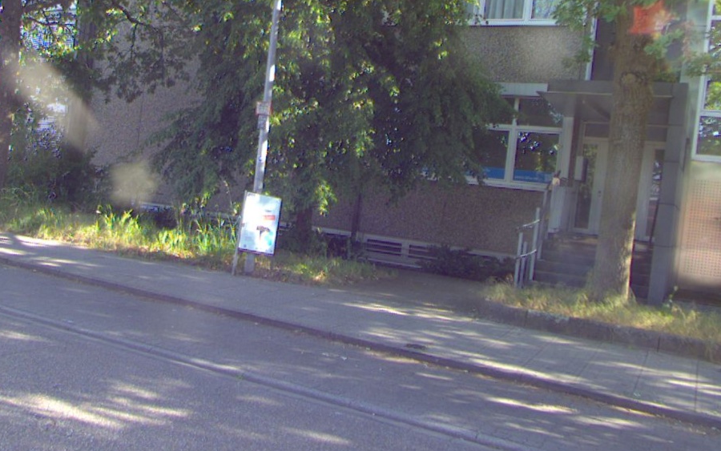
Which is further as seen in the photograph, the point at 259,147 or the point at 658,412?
the point at 259,147

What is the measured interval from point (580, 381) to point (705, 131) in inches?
559

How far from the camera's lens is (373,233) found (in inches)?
827

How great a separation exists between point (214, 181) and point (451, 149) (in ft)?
15.2

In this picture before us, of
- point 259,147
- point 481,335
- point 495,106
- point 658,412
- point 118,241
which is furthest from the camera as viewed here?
point 495,106

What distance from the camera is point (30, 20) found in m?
17.4

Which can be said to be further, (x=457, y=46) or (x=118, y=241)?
(x=457, y=46)

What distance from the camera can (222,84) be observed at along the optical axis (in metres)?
14.1

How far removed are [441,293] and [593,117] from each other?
7.50m

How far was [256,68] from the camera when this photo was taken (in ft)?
43.7

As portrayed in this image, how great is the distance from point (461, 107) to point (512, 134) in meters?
4.99

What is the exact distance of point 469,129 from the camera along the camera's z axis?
15.1 metres

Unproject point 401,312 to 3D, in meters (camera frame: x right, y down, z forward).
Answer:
(0.50, 1.09, 10.68)

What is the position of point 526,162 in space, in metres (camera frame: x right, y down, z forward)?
(4.49, -1.71, 22.98)

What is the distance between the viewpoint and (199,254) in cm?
1296

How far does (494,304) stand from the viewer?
11.0 m

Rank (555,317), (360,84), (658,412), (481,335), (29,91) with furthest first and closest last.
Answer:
1. (29,91)
2. (360,84)
3. (555,317)
4. (481,335)
5. (658,412)

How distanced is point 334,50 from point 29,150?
7.99 meters

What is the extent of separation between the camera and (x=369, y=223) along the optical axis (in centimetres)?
2093

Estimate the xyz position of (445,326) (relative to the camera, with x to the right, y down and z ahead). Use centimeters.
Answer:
(100, 118, 1005)

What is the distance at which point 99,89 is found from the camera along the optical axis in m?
20.9

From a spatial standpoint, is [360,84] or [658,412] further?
[360,84]

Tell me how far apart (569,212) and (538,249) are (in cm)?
390
